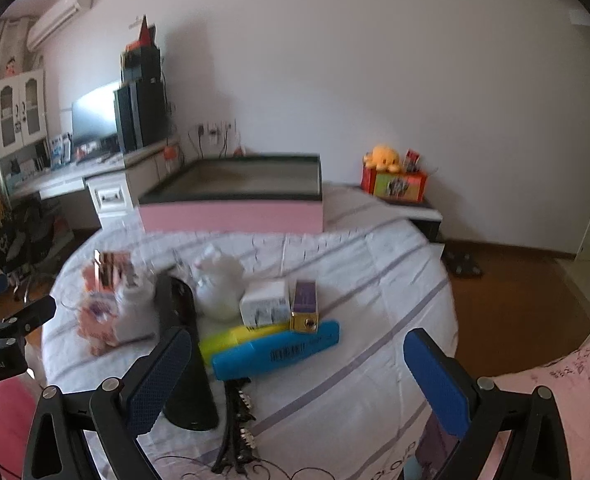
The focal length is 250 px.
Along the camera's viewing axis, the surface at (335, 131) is 4 ft out.
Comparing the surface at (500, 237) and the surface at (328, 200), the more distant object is the surface at (500, 237).
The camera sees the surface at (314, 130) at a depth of 4 ft.
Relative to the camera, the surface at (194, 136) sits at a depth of 4 ft.
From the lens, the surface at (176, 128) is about 4 ft away.
